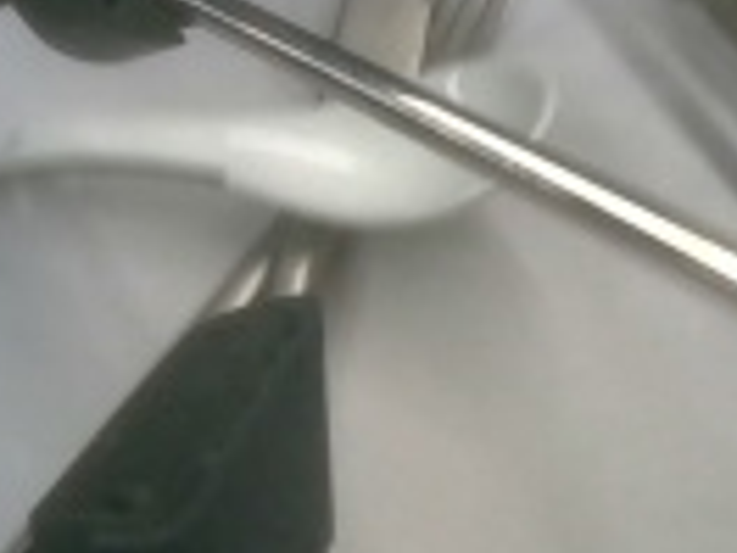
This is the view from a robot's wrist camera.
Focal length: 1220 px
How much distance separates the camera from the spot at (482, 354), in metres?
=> 0.247 metres
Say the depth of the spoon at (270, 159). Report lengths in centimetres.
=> 24.5 centimetres
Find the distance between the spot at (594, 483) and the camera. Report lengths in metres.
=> 0.231 metres
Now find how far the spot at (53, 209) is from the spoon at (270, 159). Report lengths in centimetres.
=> 5.6 centimetres
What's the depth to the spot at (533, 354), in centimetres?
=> 24.6 centimetres
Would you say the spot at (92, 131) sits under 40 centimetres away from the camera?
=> yes
